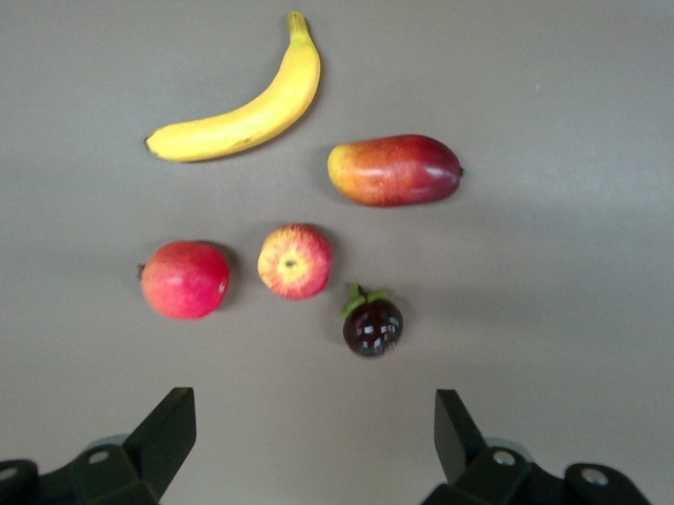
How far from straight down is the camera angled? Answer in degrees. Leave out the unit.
11

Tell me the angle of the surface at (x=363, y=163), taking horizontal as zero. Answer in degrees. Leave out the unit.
20

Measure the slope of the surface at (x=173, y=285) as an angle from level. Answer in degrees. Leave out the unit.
2

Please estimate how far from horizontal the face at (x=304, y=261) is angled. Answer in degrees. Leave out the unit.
3

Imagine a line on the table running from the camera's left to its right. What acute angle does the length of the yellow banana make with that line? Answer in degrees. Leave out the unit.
40

